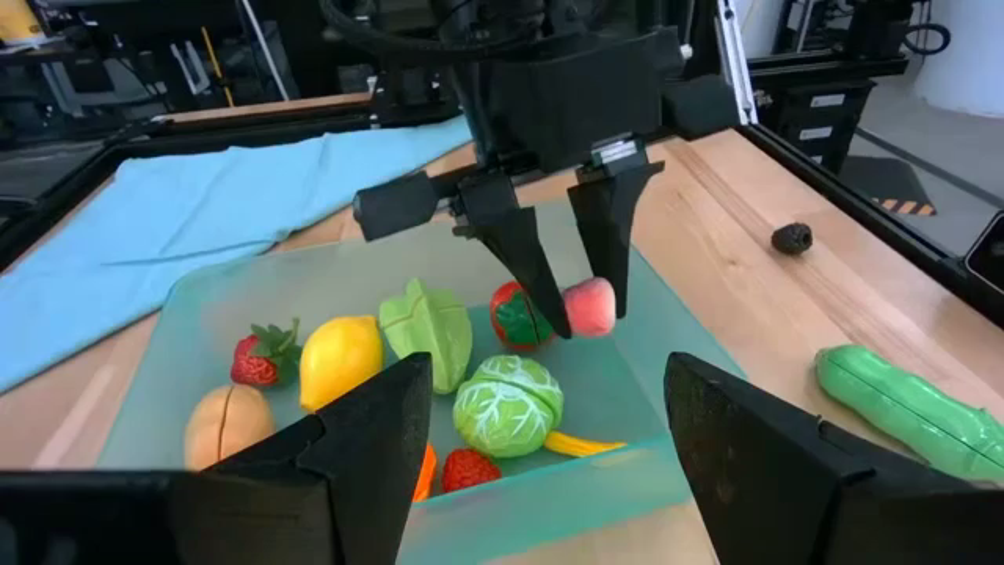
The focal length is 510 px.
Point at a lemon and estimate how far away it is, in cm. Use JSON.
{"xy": [339, 361], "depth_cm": 27.2}
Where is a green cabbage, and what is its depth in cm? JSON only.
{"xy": [505, 404], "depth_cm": 23.1}
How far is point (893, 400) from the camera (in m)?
0.24
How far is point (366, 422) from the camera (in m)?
0.07
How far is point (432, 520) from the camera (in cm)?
18.3
